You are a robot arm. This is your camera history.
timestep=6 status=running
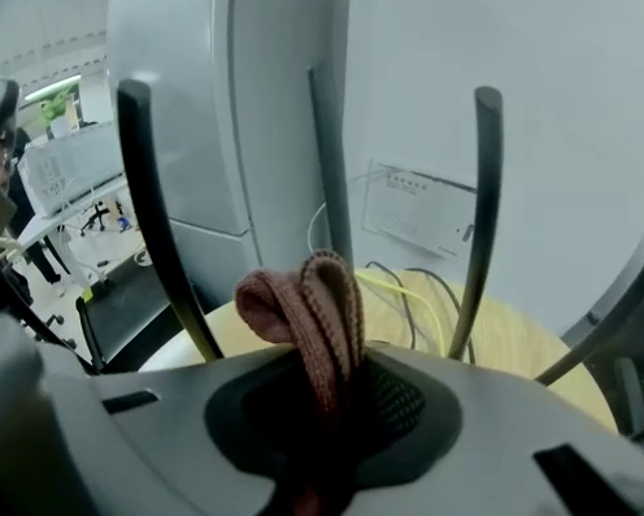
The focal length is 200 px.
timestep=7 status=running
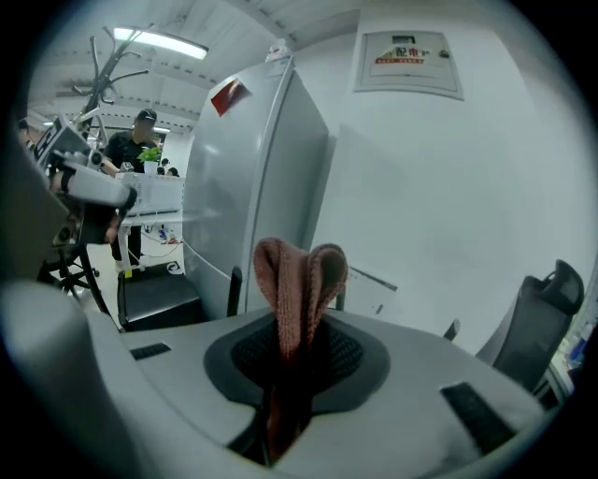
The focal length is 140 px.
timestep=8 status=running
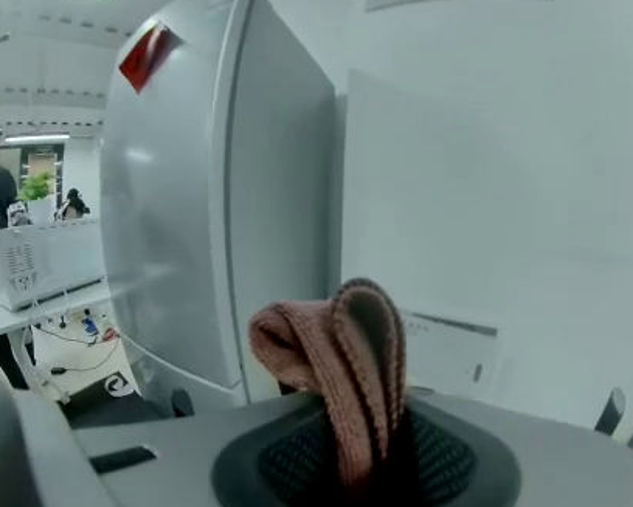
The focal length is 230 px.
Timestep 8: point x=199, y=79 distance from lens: 349 mm
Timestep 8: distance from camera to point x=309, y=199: 706 mm
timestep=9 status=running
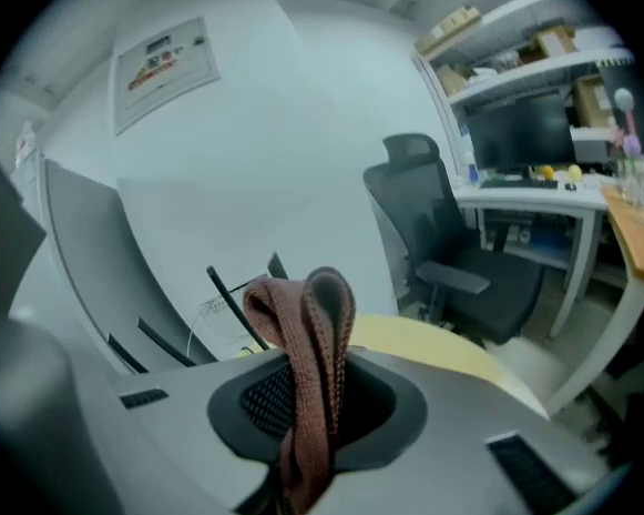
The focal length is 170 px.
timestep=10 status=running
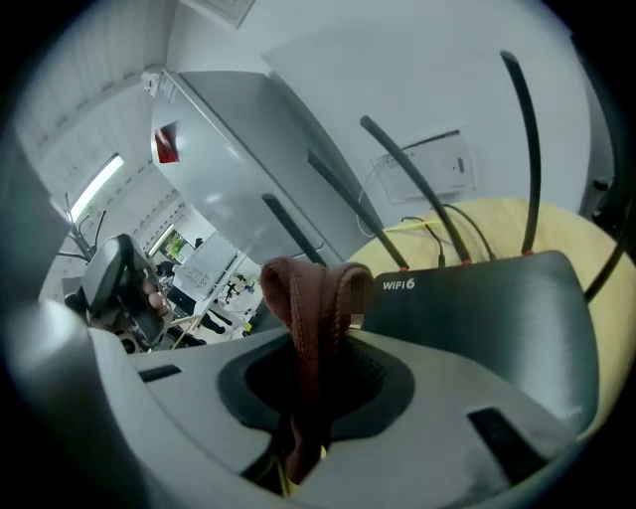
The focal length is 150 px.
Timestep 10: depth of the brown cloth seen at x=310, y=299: 79 mm
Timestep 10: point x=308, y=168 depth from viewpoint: 567 mm
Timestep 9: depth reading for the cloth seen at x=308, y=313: 78 mm
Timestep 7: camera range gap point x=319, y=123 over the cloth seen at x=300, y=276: 521 mm
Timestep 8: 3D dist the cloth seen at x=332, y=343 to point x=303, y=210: 616 mm
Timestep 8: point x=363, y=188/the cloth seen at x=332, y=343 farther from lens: point x=363, y=188
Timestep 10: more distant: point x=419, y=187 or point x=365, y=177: point x=365, y=177
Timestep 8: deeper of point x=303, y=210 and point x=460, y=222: point x=303, y=210
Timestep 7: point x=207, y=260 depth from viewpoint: 541 mm
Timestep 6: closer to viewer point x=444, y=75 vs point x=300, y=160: point x=444, y=75
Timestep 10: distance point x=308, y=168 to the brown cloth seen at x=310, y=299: 610 mm
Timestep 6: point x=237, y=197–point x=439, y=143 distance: 454 mm
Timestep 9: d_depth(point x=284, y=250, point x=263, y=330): 510 mm
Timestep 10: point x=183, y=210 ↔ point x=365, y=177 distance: 5719 mm
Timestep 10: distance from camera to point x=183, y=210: 3792 mm
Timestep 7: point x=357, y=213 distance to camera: 516 mm
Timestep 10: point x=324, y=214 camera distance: 581 mm
